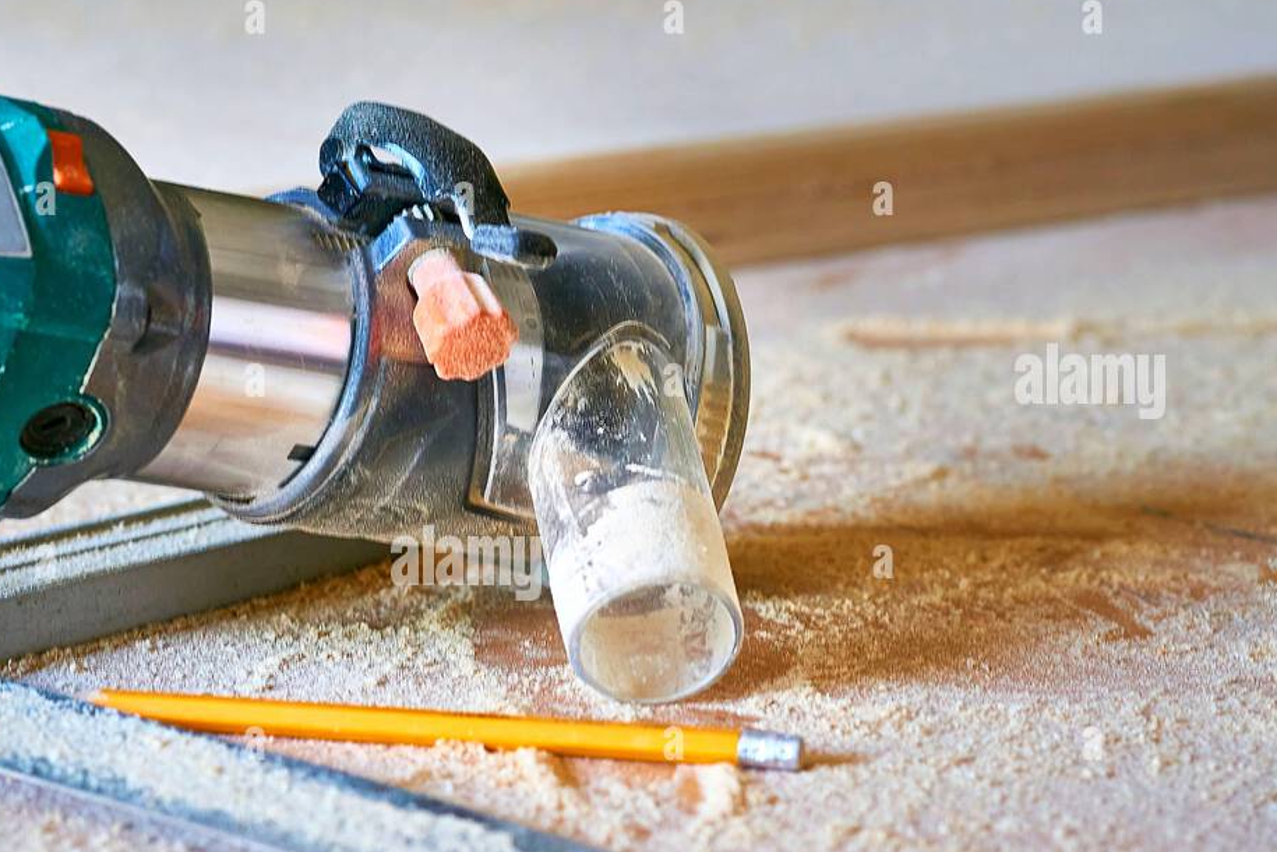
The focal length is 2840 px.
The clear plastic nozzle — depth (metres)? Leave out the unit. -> 0.627
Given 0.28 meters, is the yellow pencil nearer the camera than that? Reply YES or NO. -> NO
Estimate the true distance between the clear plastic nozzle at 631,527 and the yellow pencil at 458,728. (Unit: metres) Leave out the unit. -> 0.059
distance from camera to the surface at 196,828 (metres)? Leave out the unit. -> 0.570
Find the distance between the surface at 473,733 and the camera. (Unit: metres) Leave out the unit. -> 0.620
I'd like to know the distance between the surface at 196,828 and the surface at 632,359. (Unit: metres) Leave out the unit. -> 0.169
